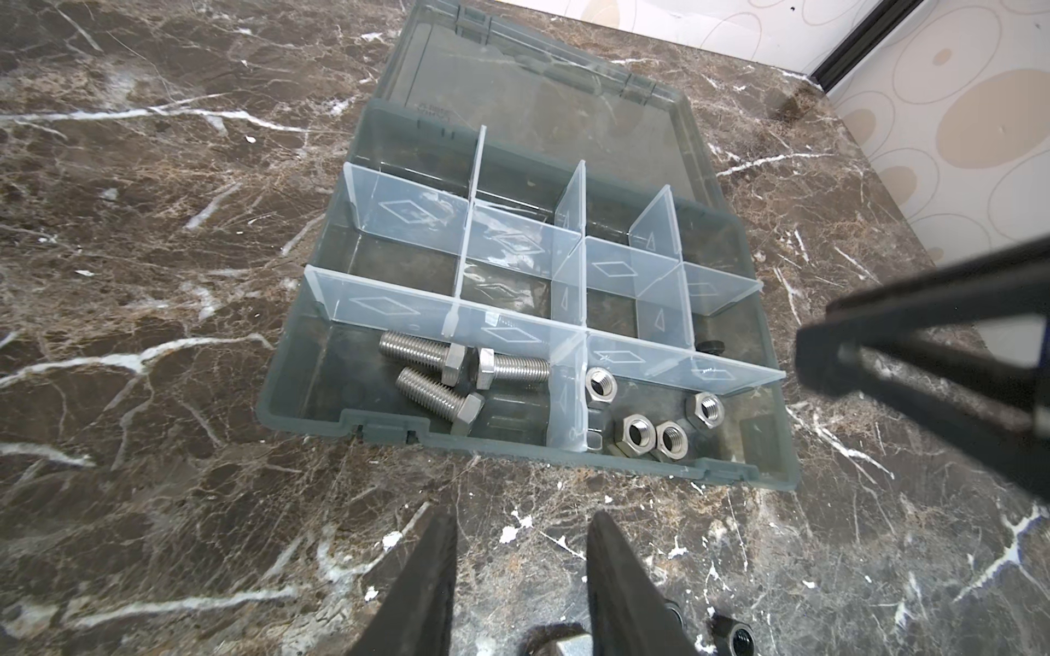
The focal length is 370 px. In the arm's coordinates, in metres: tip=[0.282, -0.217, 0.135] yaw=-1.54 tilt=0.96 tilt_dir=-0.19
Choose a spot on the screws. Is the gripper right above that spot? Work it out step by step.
Screws: at (449, 375)
Where the gripper would land: (448, 531)
Error right in the picture ≈ -0.009 m
Error up in the picture ≈ 0.075 m
Picture right, in the arm's axes = (cos(yaw), sin(yaw)) = (cos(-1.54), sin(-1.54)) = (0.031, -1.000)
Picture up, in the arm's axes = (-sin(yaw), cos(yaw)) = (1.000, 0.031)
Move = error right · picture right + error up · picture up = -0.009 · (0.031, -1.000) + 0.075 · (1.000, 0.031) = (0.075, 0.011) m
Target = tip + move = (0.282, -0.217) + (0.075, 0.011) = (0.357, -0.206) m
Distance to move = √(0.075² + 0.011²) = 0.076 m
Lined up (within 0.02 m)? 0.076 ≥ 0.02, so no
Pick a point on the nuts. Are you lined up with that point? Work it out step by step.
Nuts: at (646, 440)
Where the gripper would land: (448, 531)
Error right in the picture ≈ 0.125 m
Error up in the picture ≈ 0.048 m
Picture right, in the arm's axes = (cos(yaw), sin(yaw)) = (cos(-1.54), sin(-1.54)) = (0.031, -1.000)
Picture up, in the arm's axes = (-sin(yaw), cos(yaw)) = (1.000, 0.031)
Move = error right · picture right + error up · picture up = 0.125 · (0.031, -1.000) + 0.048 · (1.000, 0.031) = (0.052, -0.124) m
Target = tip + move = (0.282, -0.217) + (0.052, -0.124) = (0.334, -0.341) m
Distance to move = √(0.052² + (-0.124)²) = 0.134 m
Lined up (within 0.02 m)? 0.134 ≥ 0.02, so no
